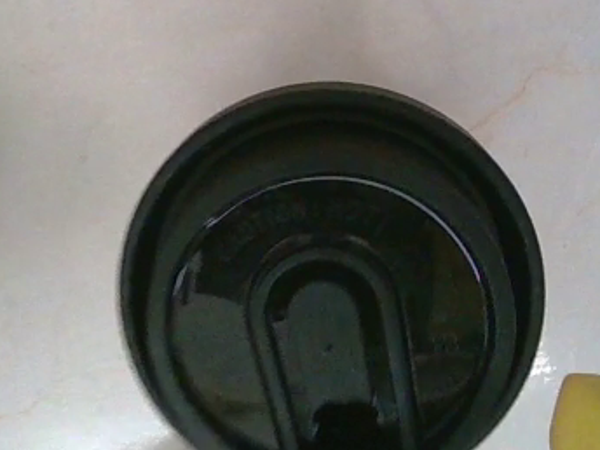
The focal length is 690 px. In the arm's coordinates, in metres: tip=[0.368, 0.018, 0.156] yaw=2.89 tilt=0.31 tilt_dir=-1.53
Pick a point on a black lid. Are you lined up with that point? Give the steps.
Black lid: at (332, 292)
Where the gripper would land: (272, 307)
Offset right in the picture: about 0.011 m
Offset up in the picture: about 0.004 m
Picture right, in the arm's axes = (cos(yaw), sin(yaw)) = (cos(2.89), sin(2.89)) = (-0.969, 0.249)
Picture up, in the arm's axes = (-sin(yaw), cos(yaw)) = (-0.249, -0.969)
Move = offset right * picture right + offset up * picture up = 0.011 * (-0.969, 0.249) + 0.004 * (-0.249, -0.969) = (-0.012, -0.001) m
Target = tip + move = (0.368, 0.018) + (-0.012, -0.001) = (0.356, 0.017) m
Length of the move = sqrt((-0.012)^2 + (-0.001)^2) = 0.012 m
Lined up (within 0.02 m)? 0.012 < 0.02, so yes
